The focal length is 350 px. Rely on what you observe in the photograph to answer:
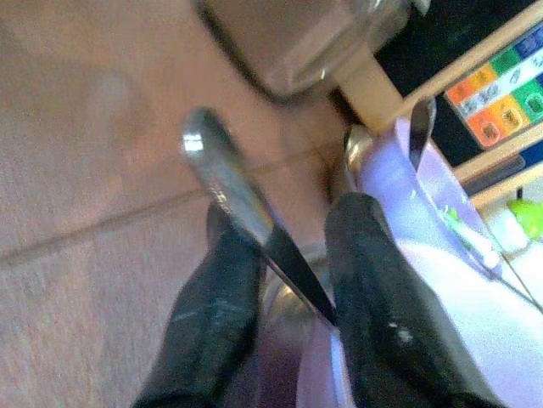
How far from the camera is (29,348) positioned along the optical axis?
3.78 inches

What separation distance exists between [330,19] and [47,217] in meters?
0.195

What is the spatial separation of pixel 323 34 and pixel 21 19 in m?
0.164

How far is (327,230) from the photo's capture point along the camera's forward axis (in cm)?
9.3

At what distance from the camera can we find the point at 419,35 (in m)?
0.308

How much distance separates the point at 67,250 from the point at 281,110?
0.665 ft

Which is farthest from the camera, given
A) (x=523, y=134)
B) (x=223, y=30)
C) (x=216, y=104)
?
(x=523, y=134)

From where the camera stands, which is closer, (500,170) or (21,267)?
(21,267)

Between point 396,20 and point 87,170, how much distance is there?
0.218m

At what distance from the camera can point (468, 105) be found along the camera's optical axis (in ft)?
1.008

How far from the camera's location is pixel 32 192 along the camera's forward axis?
116 mm

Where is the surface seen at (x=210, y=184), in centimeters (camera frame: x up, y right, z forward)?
(0.4, -1.3, 6.8)

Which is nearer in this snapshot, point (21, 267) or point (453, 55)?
point (21, 267)

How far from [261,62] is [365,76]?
0.140 m

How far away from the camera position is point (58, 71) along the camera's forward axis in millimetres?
147

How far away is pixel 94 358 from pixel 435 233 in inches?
7.37

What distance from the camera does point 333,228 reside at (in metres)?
0.090

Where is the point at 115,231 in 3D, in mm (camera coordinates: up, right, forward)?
(-11, -61, 131)

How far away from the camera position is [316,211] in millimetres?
244

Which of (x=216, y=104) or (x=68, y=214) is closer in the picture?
(x=68, y=214)

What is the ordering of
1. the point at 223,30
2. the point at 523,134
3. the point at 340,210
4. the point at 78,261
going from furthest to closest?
the point at 523,134 > the point at 223,30 > the point at 78,261 > the point at 340,210

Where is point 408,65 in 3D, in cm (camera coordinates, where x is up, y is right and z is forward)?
(12.9, 12.5, 31.9)

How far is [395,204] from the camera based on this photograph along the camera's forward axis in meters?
0.223
